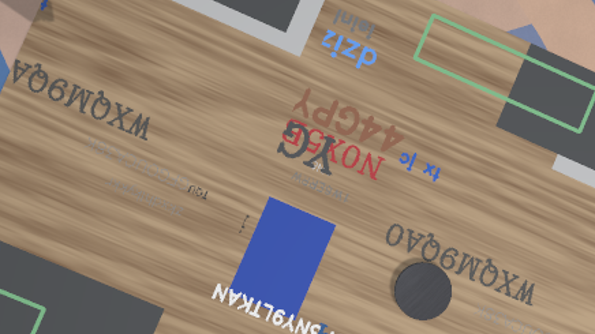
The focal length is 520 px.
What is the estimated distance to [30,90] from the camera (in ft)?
0.732

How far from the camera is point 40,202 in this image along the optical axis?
22.2 cm

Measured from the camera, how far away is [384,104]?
0.722 feet

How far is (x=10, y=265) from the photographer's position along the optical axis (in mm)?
221

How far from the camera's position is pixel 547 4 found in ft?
0.723

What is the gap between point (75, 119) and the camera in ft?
0.730

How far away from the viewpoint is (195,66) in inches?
8.75
